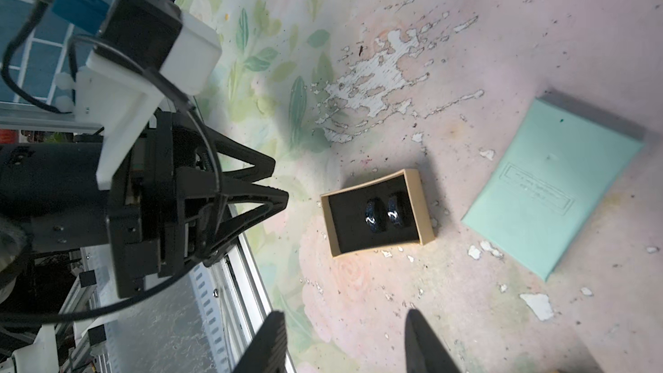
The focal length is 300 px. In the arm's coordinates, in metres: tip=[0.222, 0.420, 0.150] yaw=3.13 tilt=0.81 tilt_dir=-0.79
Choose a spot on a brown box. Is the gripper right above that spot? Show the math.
Brown box: pixel (405, 181)
Spot straight below the gripper: (459, 242)
Gap right in the picture ≈ -0.026 m
Gap up in the picture ≈ 0.038 m
Picture right, in the arm's axes = (cos(yaw), sin(yaw)) = (cos(3.13), sin(3.13)) = (-1.000, 0.012)
Picture up, in the arm's axes = (-sin(yaw), cos(yaw)) = (-0.012, -1.000)
Move = gap right · picture right + gap up · picture up = -0.026 · (-1.000, 0.012) + 0.038 · (-0.012, -1.000) = (0.026, -0.038) m
Goal = tip + move = (0.222, 0.420) + (0.026, -0.038) = (0.248, 0.382) m
Length of the move = √(0.026² + (-0.038)²) = 0.046 m
Lined up (within 0.02 m)? 0.046 ≥ 0.02, so no
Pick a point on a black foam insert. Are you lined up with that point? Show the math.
Black foam insert: pixel (347, 204)
Spot straight below the gripper: (459, 242)
Gap right in the picture ≈ -0.078 m
Gap up in the picture ≈ 0.020 m
Picture right, in the arm's axes = (cos(yaw), sin(yaw)) = (cos(3.13), sin(3.13)) = (-1.000, 0.012)
Picture up, in the arm's axes = (-sin(yaw), cos(yaw)) = (-0.012, -1.000)
Move = gap right · picture right + gap up · picture up = -0.078 · (-1.000, 0.012) + 0.020 · (-0.012, -1.000) = (0.078, -0.021) m
Goal = tip + move = (0.222, 0.420) + (0.078, -0.021) = (0.300, 0.399) m
Length of the move = √(0.078² + (-0.021)²) = 0.081 m
Lined up (within 0.02 m)? 0.081 ≥ 0.02, so no
